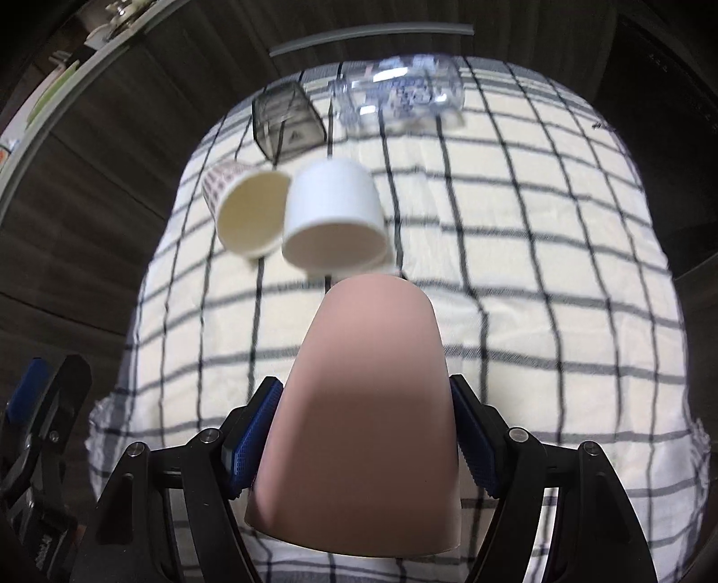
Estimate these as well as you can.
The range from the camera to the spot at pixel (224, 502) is 0.047 metres.
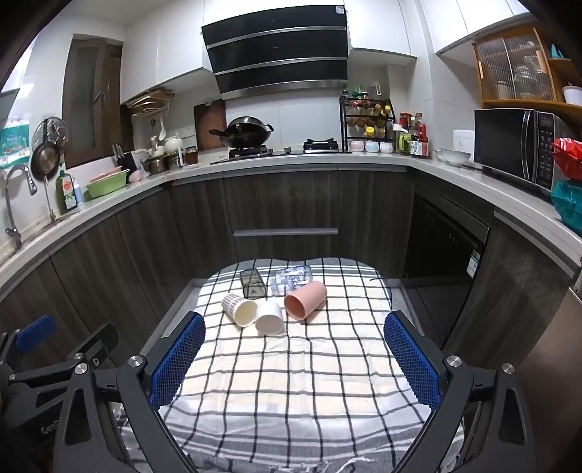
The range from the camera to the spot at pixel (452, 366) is 0.060 metres.
